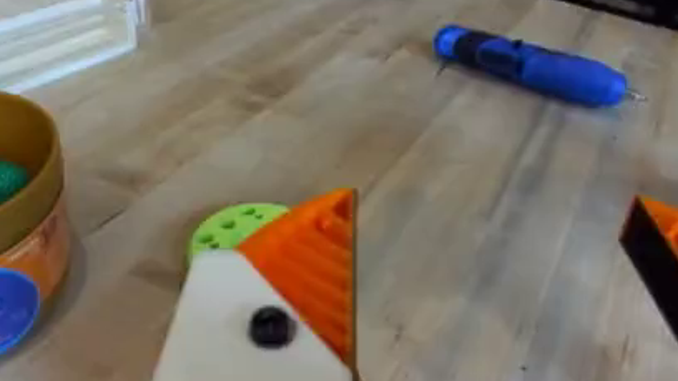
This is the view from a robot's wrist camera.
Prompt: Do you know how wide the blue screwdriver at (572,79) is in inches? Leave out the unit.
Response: 1.7

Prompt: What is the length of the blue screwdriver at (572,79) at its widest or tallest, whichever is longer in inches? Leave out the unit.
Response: 9.6

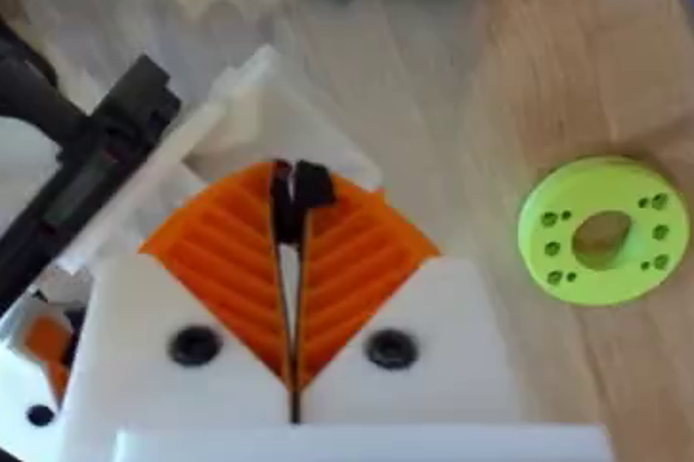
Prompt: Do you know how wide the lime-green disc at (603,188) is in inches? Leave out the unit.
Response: 3.6

